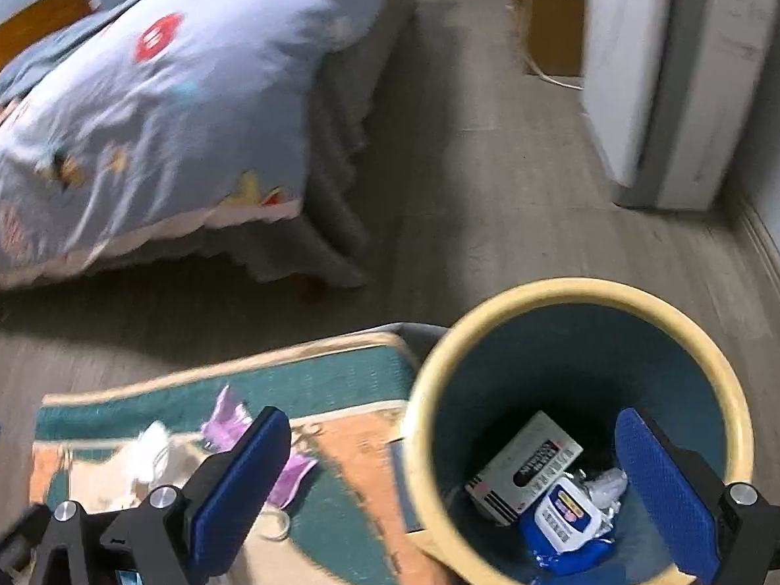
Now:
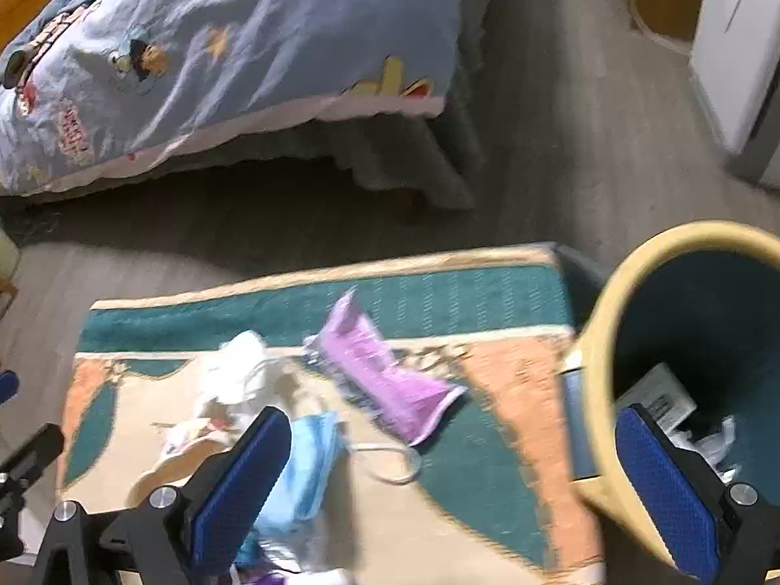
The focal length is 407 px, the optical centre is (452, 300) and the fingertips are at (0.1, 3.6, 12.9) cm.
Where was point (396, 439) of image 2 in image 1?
[271, 504]
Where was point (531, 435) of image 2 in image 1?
[374, 496]
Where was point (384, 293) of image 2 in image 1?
[255, 384]
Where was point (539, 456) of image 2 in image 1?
[382, 514]
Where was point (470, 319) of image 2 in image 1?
[322, 401]
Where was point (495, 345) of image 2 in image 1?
[342, 422]
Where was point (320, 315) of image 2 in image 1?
[210, 406]
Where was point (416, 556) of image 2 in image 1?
out of view
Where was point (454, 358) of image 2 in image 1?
[310, 435]
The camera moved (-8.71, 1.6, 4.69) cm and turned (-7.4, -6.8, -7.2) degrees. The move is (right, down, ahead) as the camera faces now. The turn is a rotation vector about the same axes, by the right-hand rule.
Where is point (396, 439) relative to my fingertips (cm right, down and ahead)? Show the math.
Match in image 1: (271, 504)
Lens distortion: too large to triangulate
Depth by eye ≈ 25.2 cm
Right of the camera ≈ -3.7 cm
Down from the camera ≈ 9.0 cm
Offset = (right, down, depth) - fingertips = (-3.7, 9.0, 25.2) - (0.1, 3.6, 12.9) = (-3.8, 5.4, 12.3) cm
If I closed now, would that point be between the fingertips? no
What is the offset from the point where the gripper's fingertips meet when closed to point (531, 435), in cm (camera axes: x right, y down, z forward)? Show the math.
Match in image 1: (374, 496)
Lens distortion: too large to triangulate
Depth by eye ≈ 24.0 cm
Right of the camera ≈ 4.9 cm
Down from the camera ≈ 8.4 cm
Offset = (right, down, depth) - fingertips = (4.9, 8.4, 24.0) - (0.1, 3.6, 12.9) = (4.8, 4.8, 11.1) cm
If I closed now, would that point be between the fingertips? no
